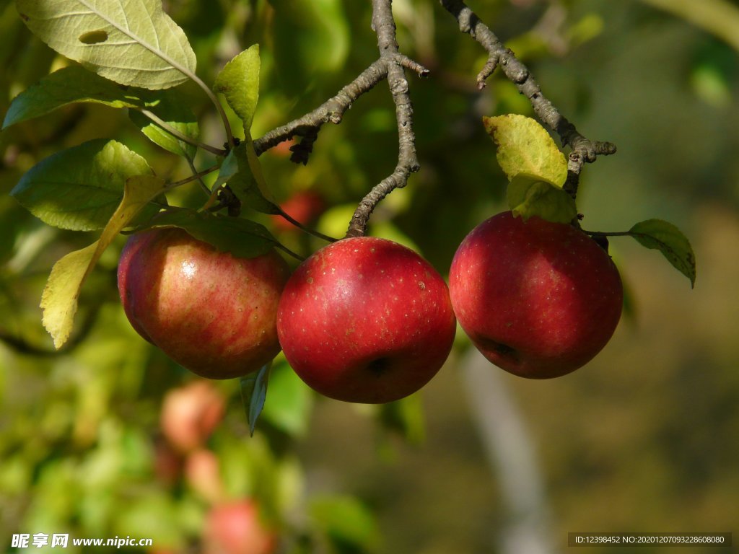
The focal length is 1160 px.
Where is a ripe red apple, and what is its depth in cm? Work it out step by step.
Position in the image: (366, 321)
Endpoints: (277, 314), (455, 327)
Apparent size = √((455 - 277)² + (327 - 314)²) = 178 px
Physical size ≈ 7.1 cm
Depth = focal length × physical size / apparent size = 1160 × 7.1 / 178 = 46.3 cm
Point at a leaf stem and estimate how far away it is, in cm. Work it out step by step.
Position in the image: (181, 134)
Endpoints: (139, 110), (224, 155)
Apparent size = √((224 - 139)² + (155 - 110)²) = 96 px
Physical size ≈ 4.1 cm
Depth = focal length × physical size / apparent size = 1160 × 4.1 / 96 = 49.5 cm
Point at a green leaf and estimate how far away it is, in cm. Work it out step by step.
Position in the image: (88, 257)
Endpoints: (43, 326), (150, 175)
Apparent size = √((150 - 43)² + (326 - 175)²) = 185 px
Physical size ≈ 7.1 cm
Depth = focal length × physical size / apparent size = 1160 × 7.1 / 185 = 44.5 cm
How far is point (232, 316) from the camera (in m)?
0.478
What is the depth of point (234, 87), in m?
0.465
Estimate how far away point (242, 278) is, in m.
0.480
